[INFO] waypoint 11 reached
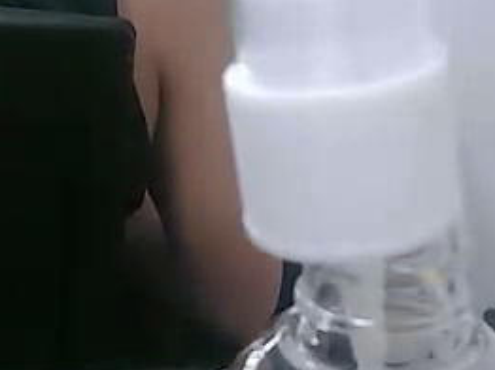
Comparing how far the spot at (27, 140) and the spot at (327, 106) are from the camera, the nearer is the spot at (327, 106).
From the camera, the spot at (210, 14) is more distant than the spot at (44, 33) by 0.124 meters.
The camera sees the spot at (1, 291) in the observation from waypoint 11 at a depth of 0.584 meters.
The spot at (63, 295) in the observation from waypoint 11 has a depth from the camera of 0.597 meters.
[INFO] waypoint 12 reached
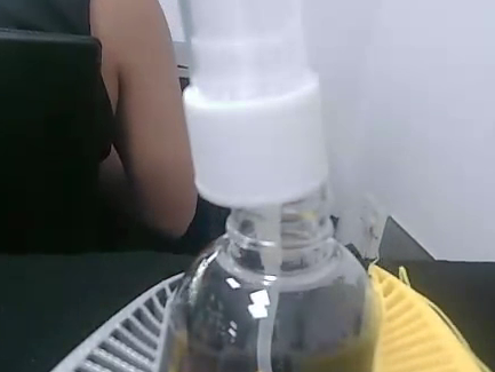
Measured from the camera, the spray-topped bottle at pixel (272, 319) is 0.097 meters away.
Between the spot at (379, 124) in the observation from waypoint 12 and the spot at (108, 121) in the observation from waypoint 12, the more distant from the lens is the spot at (379, 124) in the observation from waypoint 12.
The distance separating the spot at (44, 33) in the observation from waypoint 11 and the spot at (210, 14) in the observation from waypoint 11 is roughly 0.154 meters.
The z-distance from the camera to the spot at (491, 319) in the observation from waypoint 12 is 0.406 meters.
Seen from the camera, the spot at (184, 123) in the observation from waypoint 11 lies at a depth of 0.628 meters.
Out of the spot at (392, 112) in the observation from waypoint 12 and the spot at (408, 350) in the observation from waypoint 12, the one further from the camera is the spot at (392, 112) in the observation from waypoint 12.
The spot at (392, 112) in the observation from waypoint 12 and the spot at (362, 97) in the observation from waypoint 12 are 0.175 meters apart.
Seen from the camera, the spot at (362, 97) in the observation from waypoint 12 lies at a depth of 1.549 meters.
